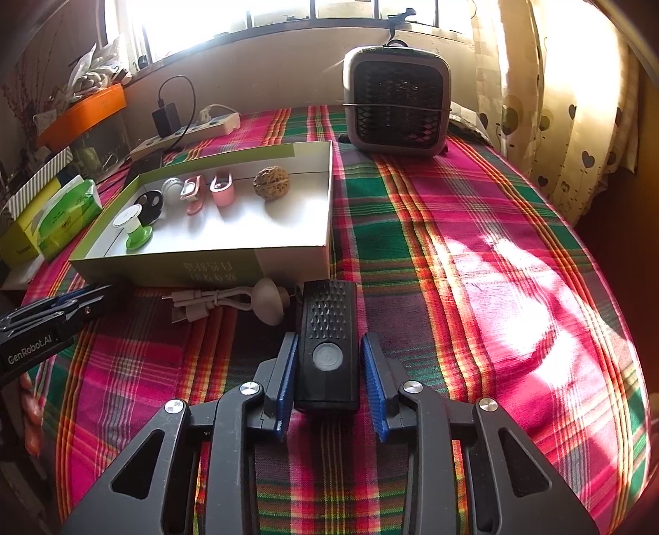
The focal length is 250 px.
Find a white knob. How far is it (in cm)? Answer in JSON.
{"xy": [267, 300], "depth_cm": 12.5}
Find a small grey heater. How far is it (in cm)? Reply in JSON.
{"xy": [397, 103], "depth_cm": 21.2}
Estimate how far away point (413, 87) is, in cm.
19.4
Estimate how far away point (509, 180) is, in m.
0.239
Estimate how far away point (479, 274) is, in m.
0.151
